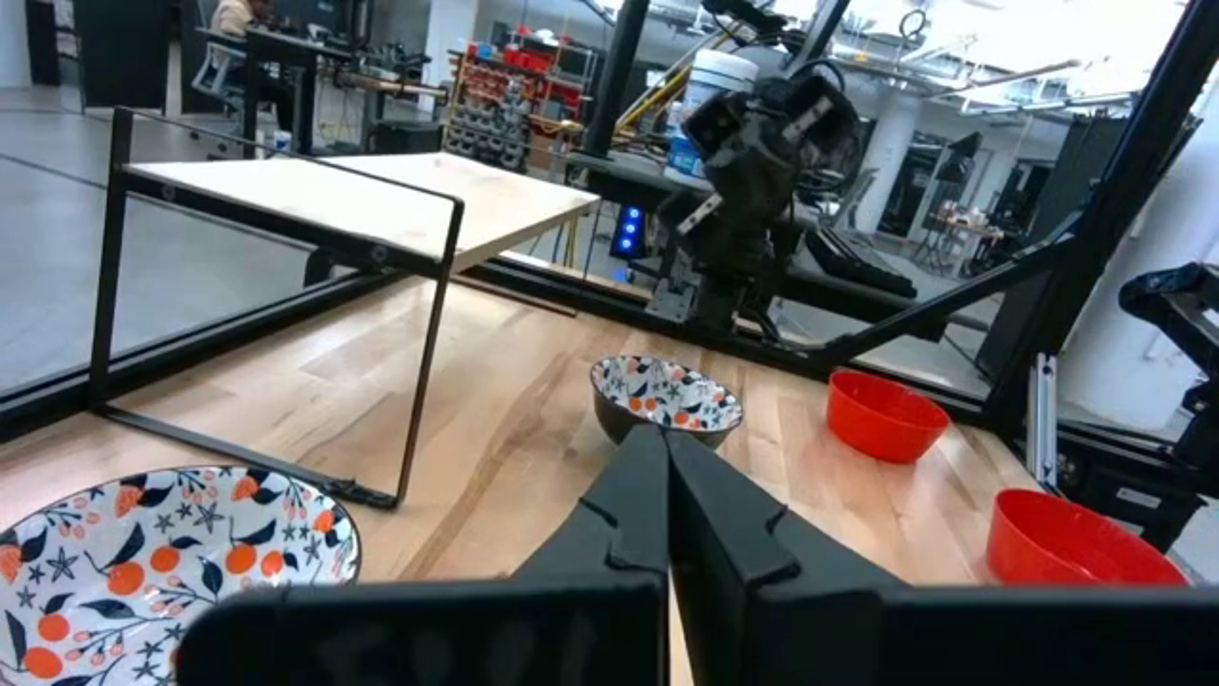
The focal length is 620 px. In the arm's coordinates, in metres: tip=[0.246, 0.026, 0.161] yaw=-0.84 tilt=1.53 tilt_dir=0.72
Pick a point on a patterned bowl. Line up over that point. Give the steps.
Patterned bowl: pixel (124, 559)
Spot straight below the gripper: below the picture
Error right in the picture: about -0.202 m
Error up in the picture: about 0.133 m
Picture right, in the arm's axes = (cos(yaw), sin(yaw)) = (cos(-0.84), sin(-0.84)) = (0.667, -0.745)
Picture up, in the arm's axes = (-sin(yaw), cos(yaw)) = (0.745, 0.667)
Move = error right * picture right + error up * picture up = -0.202 * (0.667, -0.745) + 0.133 * (0.745, 0.667) = (-0.036, 0.239) m
New position = tip + move = (0.246, 0.026) + (-0.036, 0.239) = (0.210, 0.265) m
Length of the move = sqrt((-0.036)^2 + 0.239^2) = 0.242 m
Lined up before the move (within 0.02 m)? 0.242 >= 0.02, so no
